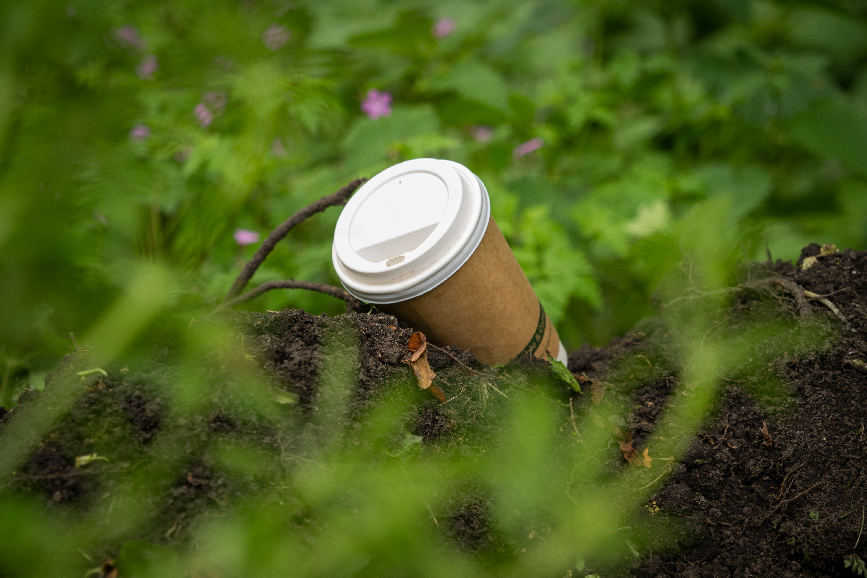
How far back from the lens is the disposable coffee cup at pixel (440, 262)?
1: 31 cm
2: 8 cm
3: 12 cm
4: 19 cm

1: 31 cm

Report the depth value at the white plastic lid.
1: 21 cm
2: 32 cm

2: 32 cm

Calculate the distance from the brown kraft paper cup at pixel (483, 307) to the disposable coffee cup at pixel (440, 262).
1: 1 cm
2: 4 cm
3: 2 cm

2: 4 cm

